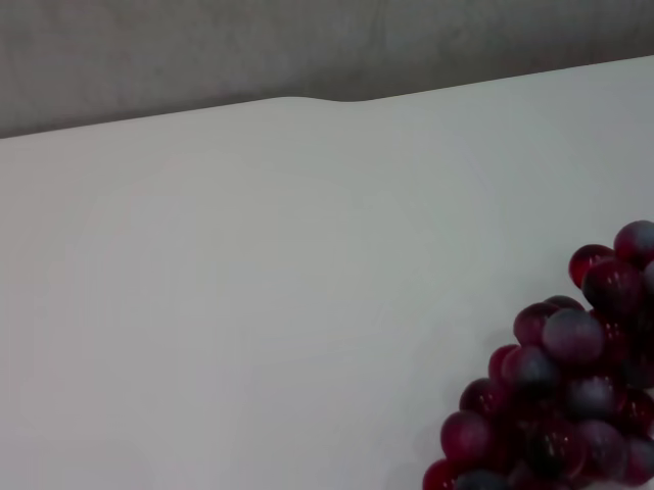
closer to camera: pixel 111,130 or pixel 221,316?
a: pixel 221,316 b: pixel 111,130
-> a
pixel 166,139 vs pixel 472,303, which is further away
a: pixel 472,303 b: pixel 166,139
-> b
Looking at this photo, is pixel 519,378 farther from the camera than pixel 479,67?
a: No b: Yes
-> a
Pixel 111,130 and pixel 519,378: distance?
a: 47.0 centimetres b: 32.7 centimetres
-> b
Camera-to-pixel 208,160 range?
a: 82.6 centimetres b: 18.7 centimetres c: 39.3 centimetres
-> c
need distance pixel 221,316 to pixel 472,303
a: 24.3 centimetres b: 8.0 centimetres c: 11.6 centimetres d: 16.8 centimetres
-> c
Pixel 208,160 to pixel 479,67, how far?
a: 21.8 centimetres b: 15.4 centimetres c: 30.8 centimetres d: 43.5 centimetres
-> a
